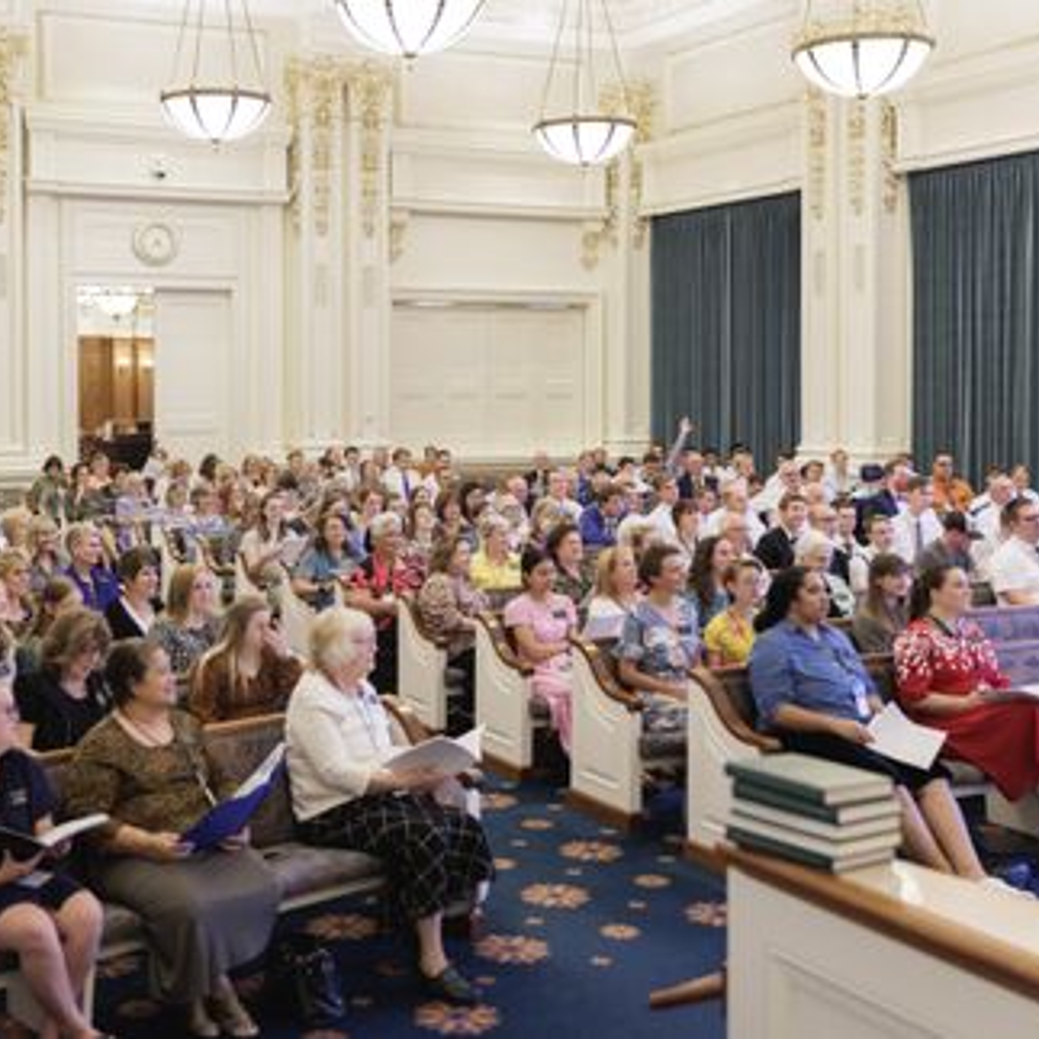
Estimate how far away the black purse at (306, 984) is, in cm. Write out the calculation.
Endpoints: (306, 932), (306, 1027)
Actual size ≈ 26.8 cm
Size in the image = 1027 - 932 = 95 px
Focal length ≈ 1620 px
Depth = focal length × actual size / size in the image = 1620 × 26.8 / 95 = 457.0 cm
